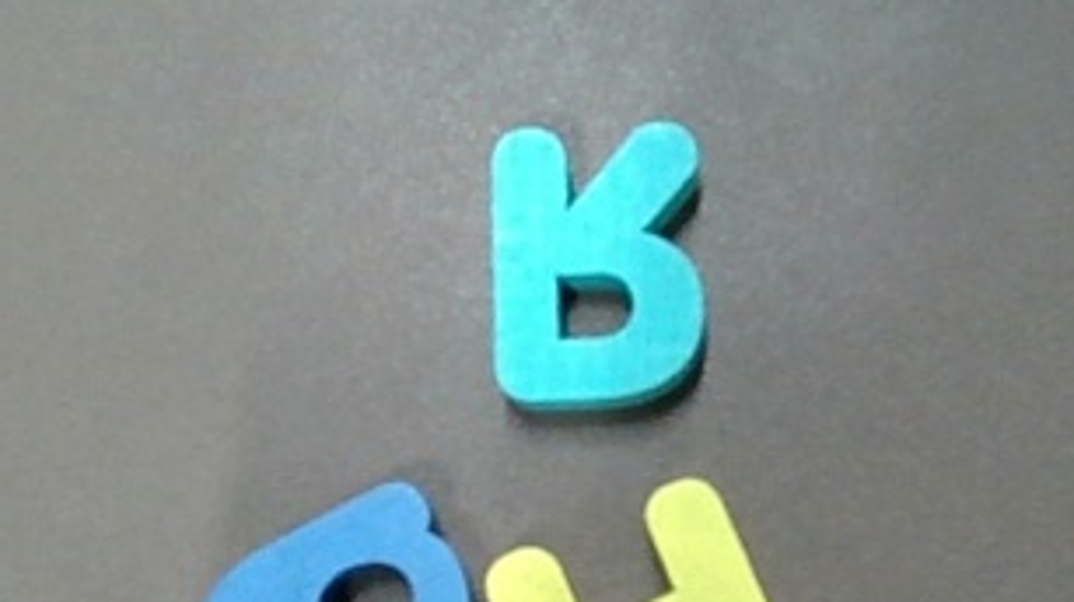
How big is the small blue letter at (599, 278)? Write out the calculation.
Real size ≈ 2.9 cm
Opposite edges: (599, 173), (599, 407)
Size in pixels = 407 - 173 = 234 px
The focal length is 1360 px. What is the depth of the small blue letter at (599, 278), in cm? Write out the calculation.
Distance = focal length · real size / size in pixels = 1360 · 2.9 / 234 = 16.9 cm
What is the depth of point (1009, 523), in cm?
16.4
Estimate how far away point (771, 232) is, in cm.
17.2
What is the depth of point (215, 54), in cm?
17.9
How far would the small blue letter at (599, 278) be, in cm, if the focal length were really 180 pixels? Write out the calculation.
Distance = focal length · real size / size in pixels = 180 · 2.9 / 234 = 2.2 cm
